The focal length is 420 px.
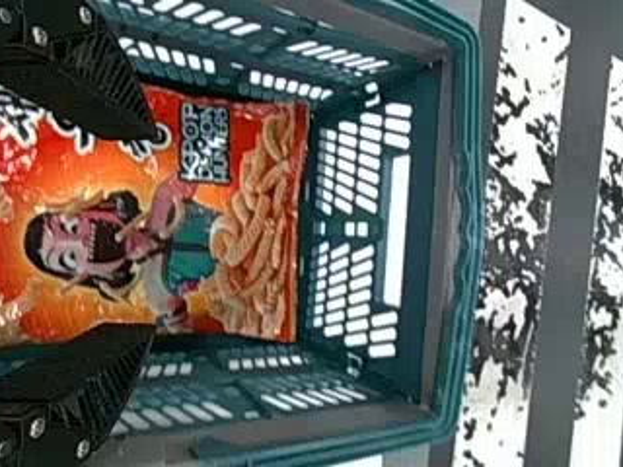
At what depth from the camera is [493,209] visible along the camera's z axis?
1.574 m

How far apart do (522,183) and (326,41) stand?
5.423 ft

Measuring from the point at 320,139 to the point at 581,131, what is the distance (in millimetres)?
1941

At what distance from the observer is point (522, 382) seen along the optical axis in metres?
1.680

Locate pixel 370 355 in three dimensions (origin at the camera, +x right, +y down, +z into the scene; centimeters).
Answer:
(3.6, 7.5, 26.1)

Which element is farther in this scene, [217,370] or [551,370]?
[551,370]

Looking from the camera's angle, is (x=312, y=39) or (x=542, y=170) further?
(x=542, y=170)

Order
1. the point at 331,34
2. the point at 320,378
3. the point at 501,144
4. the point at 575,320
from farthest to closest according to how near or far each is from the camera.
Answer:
1. the point at 575,320
2. the point at 501,144
3. the point at 320,378
4. the point at 331,34

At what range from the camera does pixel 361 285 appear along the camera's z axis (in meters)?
0.273

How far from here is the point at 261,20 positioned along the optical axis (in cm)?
20.0

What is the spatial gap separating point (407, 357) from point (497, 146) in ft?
5.062

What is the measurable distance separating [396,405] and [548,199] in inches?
70.39

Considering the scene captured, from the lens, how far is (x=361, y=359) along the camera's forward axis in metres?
0.269

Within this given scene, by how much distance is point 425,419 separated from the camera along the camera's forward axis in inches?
7.97

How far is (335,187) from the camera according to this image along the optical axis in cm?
30.4

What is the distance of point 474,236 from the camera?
20.1cm

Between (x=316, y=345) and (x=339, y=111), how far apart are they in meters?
0.173

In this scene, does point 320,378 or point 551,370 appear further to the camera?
point 551,370

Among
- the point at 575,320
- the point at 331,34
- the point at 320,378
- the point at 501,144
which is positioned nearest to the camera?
the point at 331,34

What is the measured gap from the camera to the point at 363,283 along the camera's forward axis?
0.272 metres

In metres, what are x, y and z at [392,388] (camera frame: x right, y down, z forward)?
(0.046, 0.088, 0.240)

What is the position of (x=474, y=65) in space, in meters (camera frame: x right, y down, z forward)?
(0.080, -0.083, 0.210)

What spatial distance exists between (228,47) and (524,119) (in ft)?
5.579
